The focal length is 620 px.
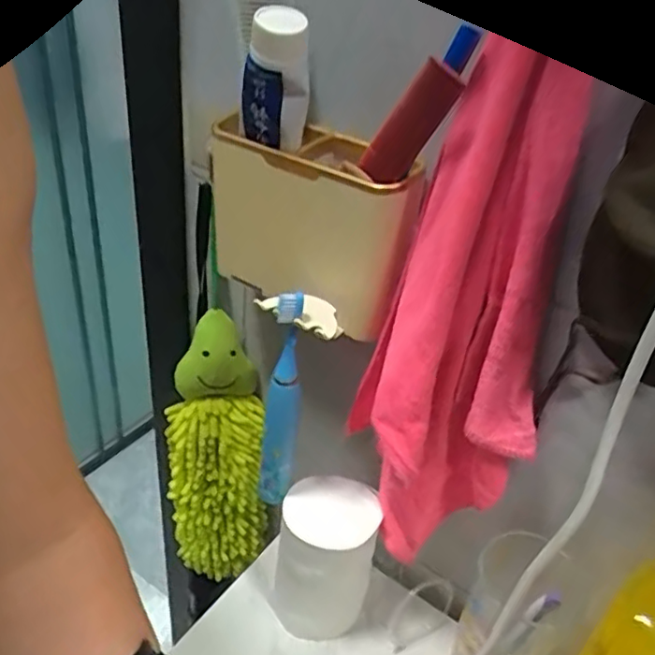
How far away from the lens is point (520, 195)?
31.6 centimetres

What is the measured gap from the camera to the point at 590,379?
401 millimetres

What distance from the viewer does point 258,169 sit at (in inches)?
17.15

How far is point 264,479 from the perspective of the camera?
1.581 ft

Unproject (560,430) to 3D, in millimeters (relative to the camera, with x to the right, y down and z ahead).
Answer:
(165, 73, 440)

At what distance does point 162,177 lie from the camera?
53.3cm

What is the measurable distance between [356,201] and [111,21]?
0.269 metres

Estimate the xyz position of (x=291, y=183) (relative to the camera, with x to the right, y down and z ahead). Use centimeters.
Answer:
(-2.4, -9.7, 41.7)

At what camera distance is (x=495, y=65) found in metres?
0.292

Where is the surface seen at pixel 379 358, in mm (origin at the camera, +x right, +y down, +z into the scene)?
(34, 21, 410)

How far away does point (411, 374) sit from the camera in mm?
381

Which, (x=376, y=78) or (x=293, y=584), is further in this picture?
(x=293, y=584)

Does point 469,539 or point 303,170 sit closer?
point 303,170

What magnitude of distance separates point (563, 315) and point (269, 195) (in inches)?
8.40

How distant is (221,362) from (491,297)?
0.289 metres

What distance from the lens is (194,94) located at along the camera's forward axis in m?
0.465

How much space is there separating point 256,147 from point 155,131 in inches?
5.83

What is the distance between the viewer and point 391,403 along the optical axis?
39.6 cm

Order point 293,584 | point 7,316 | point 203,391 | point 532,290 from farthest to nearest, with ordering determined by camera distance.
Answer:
point 203,391 → point 293,584 → point 532,290 → point 7,316

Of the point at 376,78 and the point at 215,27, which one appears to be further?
the point at 215,27

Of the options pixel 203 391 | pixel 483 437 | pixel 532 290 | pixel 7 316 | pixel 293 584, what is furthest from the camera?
pixel 203 391

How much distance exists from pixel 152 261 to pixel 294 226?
21.9cm

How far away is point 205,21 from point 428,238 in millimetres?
229
